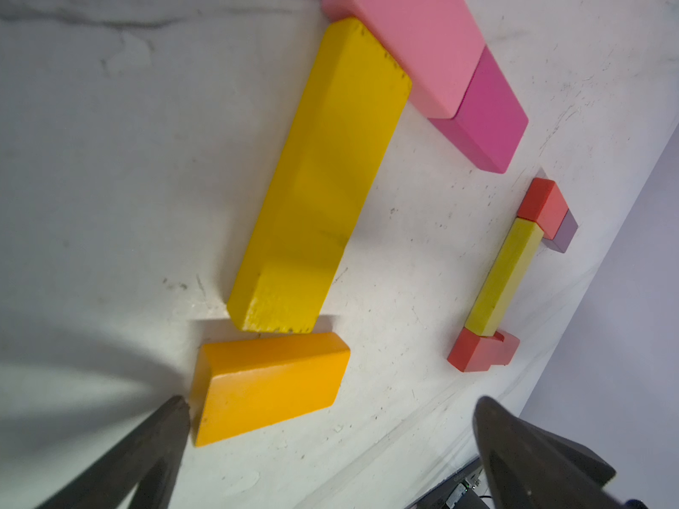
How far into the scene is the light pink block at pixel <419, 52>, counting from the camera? It's roughly 9.1 cm from the lens.
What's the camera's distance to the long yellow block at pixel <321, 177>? Maybe 8.6 cm.
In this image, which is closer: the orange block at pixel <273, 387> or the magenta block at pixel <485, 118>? Should be the orange block.
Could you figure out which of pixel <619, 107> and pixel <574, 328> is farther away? It would be pixel <574, 328>.
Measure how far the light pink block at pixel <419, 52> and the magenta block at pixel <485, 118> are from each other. They're about 5.2 cm apart.
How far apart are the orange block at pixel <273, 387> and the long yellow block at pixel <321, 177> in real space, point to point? ~7.3 cm
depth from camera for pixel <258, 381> Depth: 9.9 cm.
